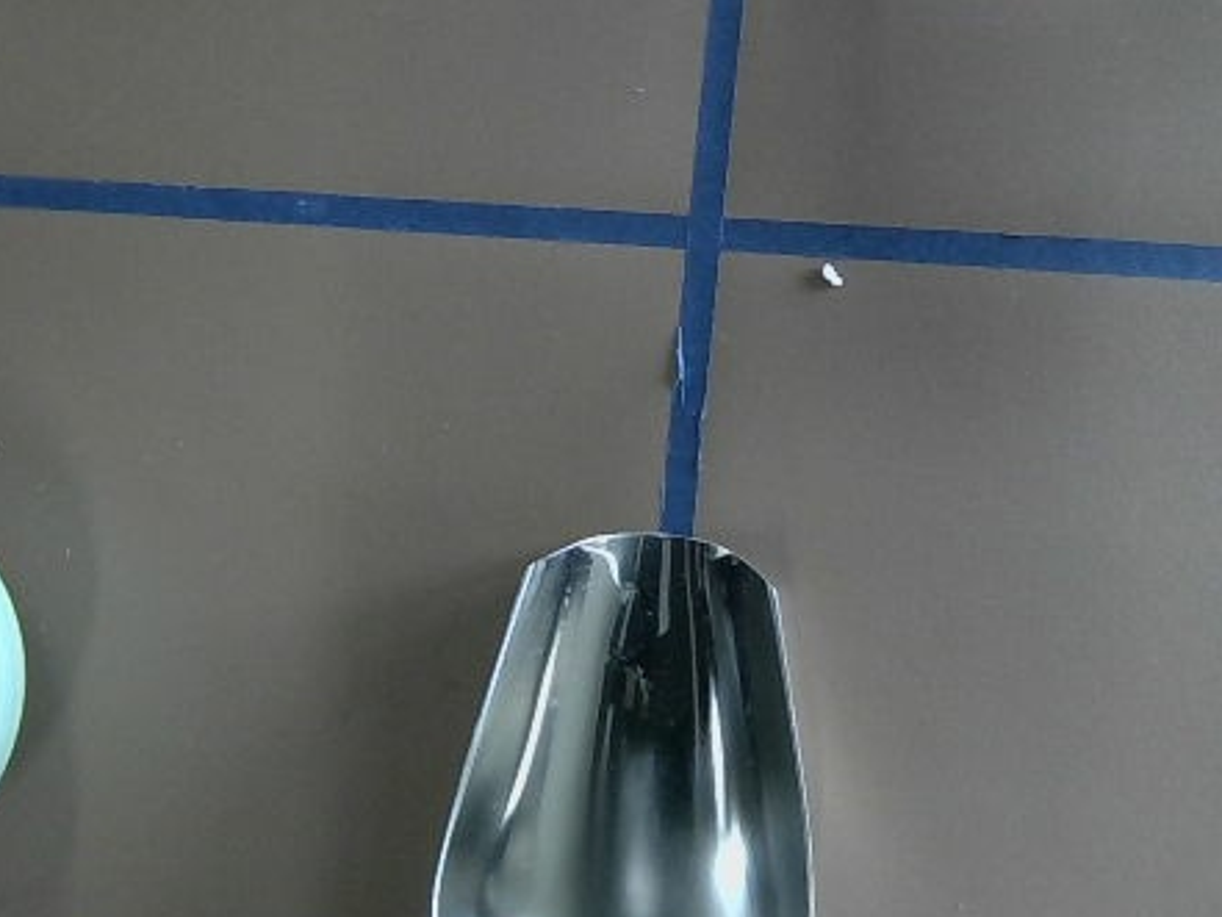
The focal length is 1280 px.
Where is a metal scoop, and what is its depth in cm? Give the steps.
Position in the image: (622, 885)
Edge pixels: (441, 851), (807, 851)
Apparent size = 807 − 441 = 366 px
Actual size ≈ 9.7 cm
Distance from the camera = focal length × actual size / apparent size = 1280 × 9.7 / 366 = 33.9 cm
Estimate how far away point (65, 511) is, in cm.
39.2
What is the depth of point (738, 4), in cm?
37.9
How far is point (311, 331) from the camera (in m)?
0.387
